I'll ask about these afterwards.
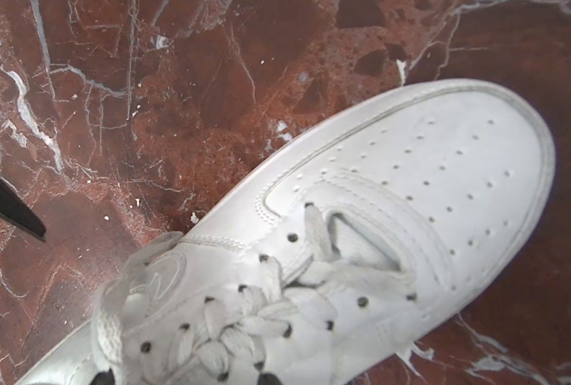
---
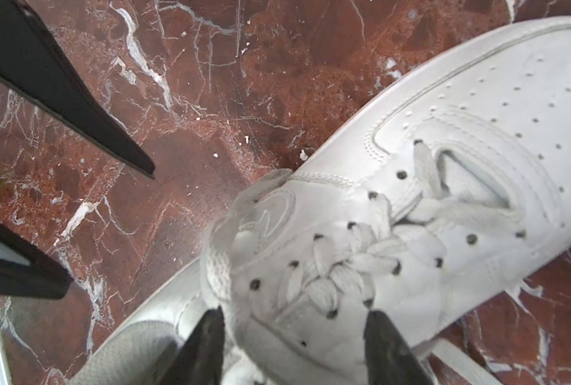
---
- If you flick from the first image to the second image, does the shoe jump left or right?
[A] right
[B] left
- A
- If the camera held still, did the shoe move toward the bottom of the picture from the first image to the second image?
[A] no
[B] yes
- A
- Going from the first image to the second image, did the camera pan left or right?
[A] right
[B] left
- B
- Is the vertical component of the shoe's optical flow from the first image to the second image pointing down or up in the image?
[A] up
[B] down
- A
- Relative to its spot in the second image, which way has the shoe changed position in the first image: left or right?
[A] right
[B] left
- B
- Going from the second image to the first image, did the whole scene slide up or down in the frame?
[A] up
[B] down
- B
